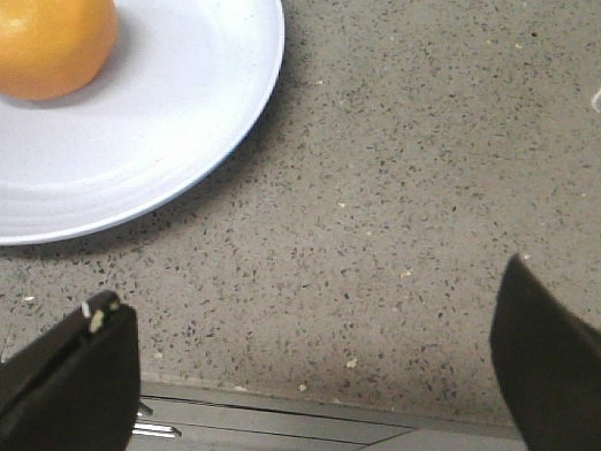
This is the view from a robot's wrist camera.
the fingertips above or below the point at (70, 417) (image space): above
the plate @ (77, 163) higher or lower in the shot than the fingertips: higher
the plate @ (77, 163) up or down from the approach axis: down
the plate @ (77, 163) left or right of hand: left
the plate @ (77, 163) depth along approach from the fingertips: 16 cm
